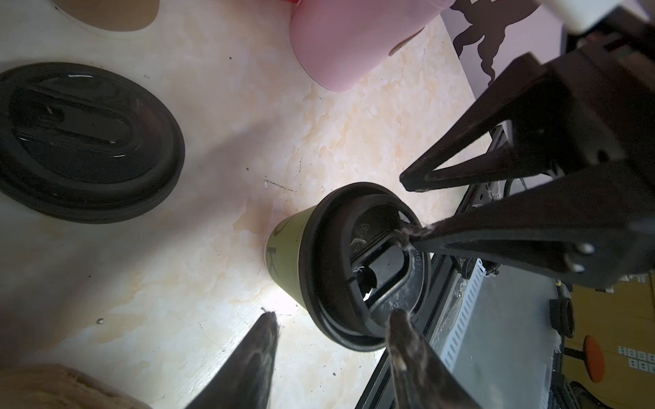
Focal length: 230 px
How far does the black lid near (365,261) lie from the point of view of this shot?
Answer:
Somewhere near 11.8 centimetres.
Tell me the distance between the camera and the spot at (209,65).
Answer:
Maybe 20.8 centimetres.
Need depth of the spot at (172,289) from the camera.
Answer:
Somewhere near 17.1 centimetres.
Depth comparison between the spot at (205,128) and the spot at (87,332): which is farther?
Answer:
The more distant is the spot at (205,128).
